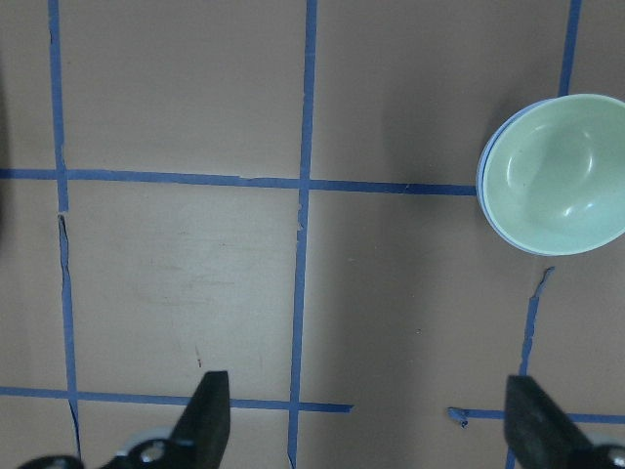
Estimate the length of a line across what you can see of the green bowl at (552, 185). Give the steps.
Physical size ≈ 13.3 cm
Opposite edges: (551, 100), (551, 254)
Size in pixels = 254 - 100 = 154 px
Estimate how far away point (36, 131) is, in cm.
44.1
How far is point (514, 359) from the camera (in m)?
0.477
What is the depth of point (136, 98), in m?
0.434
